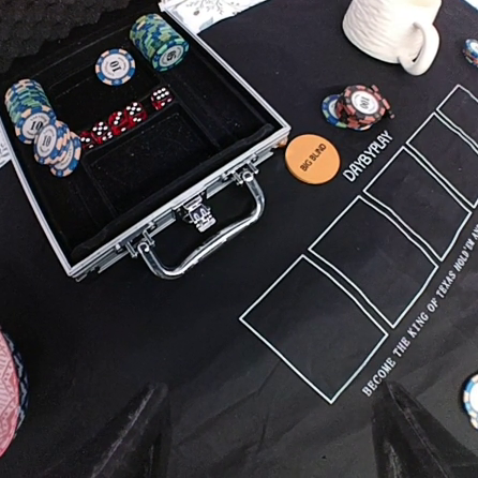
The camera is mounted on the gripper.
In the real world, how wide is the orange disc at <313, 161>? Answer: 4.8 centimeters
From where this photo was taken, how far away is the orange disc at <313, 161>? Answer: 31.6 centimeters
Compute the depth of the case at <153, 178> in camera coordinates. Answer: 28.5 centimeters
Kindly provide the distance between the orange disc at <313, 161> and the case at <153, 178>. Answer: 13.7 centimeters
